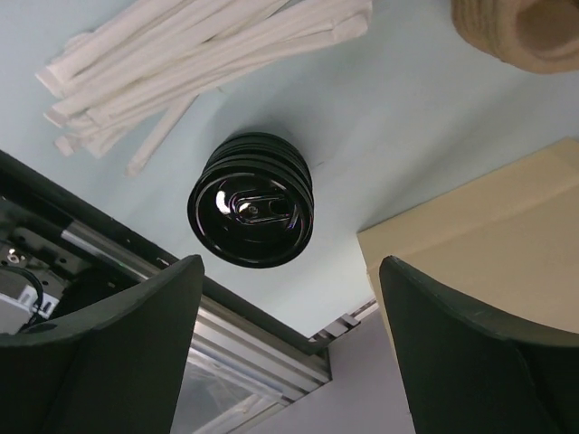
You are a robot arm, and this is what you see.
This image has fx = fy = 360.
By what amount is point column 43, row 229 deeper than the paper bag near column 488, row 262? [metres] Point column 43, row 229 is farther by 0.071 meters.
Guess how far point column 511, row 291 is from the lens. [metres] 0.240 meters, roughly.
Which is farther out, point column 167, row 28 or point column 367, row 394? My answer is point column 367, row 394.
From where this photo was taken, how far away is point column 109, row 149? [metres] 0.297 meters.
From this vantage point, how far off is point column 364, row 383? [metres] Maybe 0.440 meters.
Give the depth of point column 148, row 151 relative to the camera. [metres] Close to 0.296 meters.
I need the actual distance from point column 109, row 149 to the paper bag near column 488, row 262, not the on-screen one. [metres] Around 0.317 meters, point to point.
